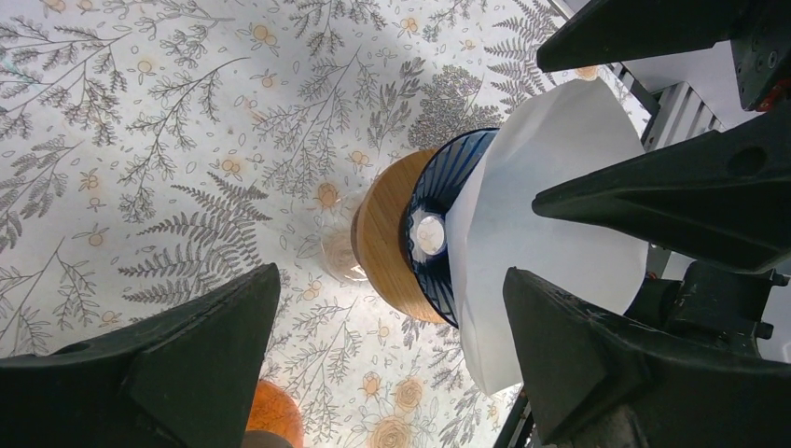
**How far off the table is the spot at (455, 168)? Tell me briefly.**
Its height is 198 mm.

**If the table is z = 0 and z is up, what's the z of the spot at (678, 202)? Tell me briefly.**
Its height is 263 mm.

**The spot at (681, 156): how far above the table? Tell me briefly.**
It's 273 mm up.

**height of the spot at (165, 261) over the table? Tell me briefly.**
Its height is 0 mm.

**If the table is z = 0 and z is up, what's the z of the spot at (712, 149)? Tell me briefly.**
Its height is 282 mm.

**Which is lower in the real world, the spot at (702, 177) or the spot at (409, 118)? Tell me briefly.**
The spot at (409, 118) is lower.

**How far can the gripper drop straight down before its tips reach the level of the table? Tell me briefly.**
I'd estimate 209 mm.

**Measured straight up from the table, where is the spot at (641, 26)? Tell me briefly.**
Its height is 234 mm.

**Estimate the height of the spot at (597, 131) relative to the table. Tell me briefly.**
It's 235 mm up.

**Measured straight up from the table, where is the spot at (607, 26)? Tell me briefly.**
Its height is 227 mm.

